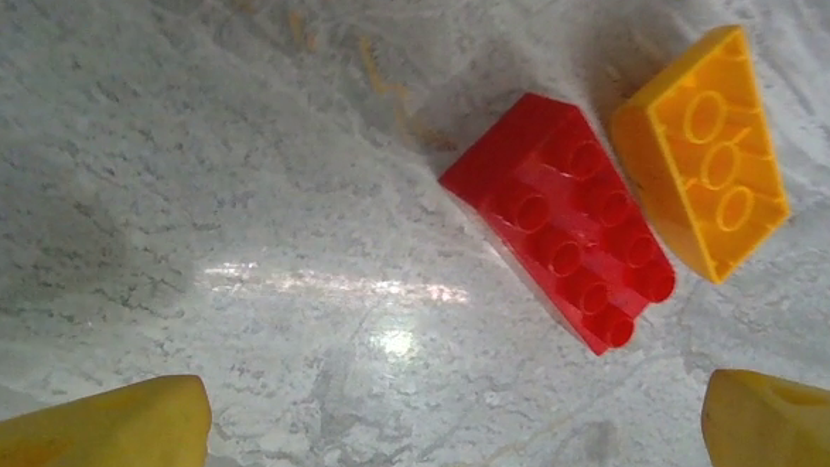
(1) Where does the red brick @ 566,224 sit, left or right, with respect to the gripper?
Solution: Right
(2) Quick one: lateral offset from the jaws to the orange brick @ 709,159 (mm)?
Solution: 64 mm to the right
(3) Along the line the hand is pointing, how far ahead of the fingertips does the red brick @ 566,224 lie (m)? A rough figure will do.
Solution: 0.04 m
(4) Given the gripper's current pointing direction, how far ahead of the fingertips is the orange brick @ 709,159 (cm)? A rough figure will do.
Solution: 6 cm
